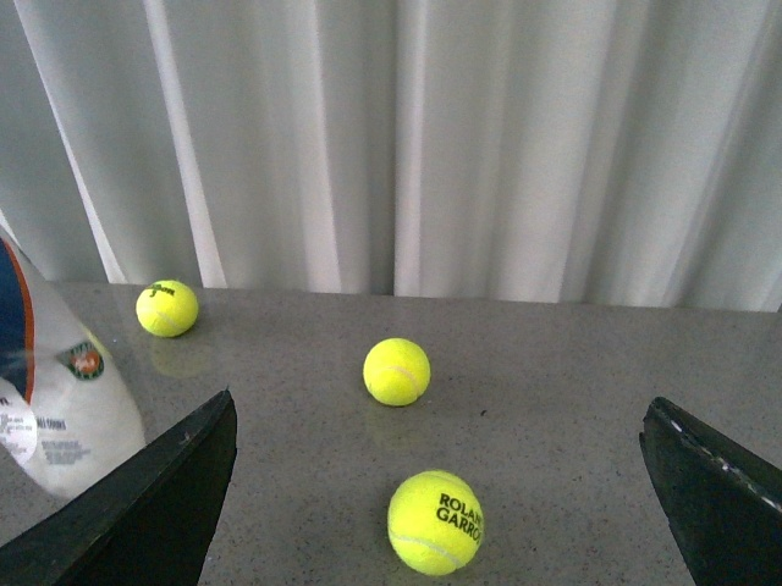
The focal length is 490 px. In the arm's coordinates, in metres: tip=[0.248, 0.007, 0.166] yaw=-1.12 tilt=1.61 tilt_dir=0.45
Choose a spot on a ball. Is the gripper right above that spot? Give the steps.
Ball: pixel (436, 521)
Going straight down, the gripper lands: below the picture
Offset right in the picture ≈ 0.016 m
Offset up in the picture ≈ 0.137 m
Picture right, in the arm's axes = (cos(yaw), sin(yaw)) = (cos(-1.12), sin(-1.12)) = (0.436, -0.900)
Picture up, in the arm's axes = (-sin(yaw), cos(yaw)) = (0.900, 0.436)
Move = offset right · picture right + offset up · picture up = 0.016 · (0.436, -0.900) + 0.137 · (0.900, 0.436) = (0.130, 0.045) m
Goal = tip + move = (0.248, 0.007) + (0.130, 0.045) = (0.378, 0.052) m
Length of the move = √(0.130² + 0.045²) = 0.138 m
Lined up (within 0.02 m)? 0.138 ≥ 0.02, so no
